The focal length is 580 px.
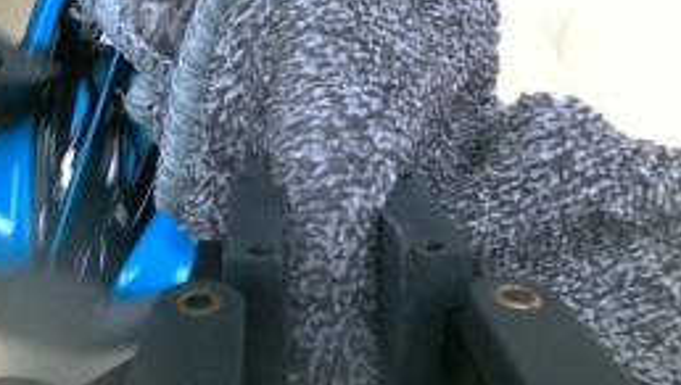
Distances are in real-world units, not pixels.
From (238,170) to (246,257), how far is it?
21mm

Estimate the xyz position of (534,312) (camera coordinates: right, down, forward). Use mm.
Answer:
(21, 13, 67)

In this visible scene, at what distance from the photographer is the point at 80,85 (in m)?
0.12

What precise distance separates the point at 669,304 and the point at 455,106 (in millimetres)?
43

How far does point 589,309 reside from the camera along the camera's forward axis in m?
0.09

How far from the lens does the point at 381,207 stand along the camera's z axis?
0.08 metres

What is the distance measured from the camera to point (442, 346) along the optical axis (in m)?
0.07

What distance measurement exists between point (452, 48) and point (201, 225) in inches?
1.95

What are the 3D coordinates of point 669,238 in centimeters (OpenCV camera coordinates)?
(4.8, 0.7, 9.2)

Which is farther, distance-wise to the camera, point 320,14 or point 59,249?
point 59,249

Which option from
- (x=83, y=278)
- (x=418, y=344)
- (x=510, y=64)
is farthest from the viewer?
(x=510, y=64)

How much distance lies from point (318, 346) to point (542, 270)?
0.125ft

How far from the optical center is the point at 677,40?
0.16 meters

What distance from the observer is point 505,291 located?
0.232 feet

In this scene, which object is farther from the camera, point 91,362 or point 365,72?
point 91,362

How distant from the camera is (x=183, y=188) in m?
0.09

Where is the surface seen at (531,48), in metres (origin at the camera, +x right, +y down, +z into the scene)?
(0.051, -0.039, 0.161)

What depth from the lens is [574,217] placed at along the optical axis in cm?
9.3

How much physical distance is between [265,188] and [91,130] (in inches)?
2.25

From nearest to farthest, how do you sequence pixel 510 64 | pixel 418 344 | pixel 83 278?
pixel 418 344 → pixel 83 278 → pixel 510 64

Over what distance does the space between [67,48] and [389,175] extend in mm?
84

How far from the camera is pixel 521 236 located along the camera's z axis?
9.4 centimetres
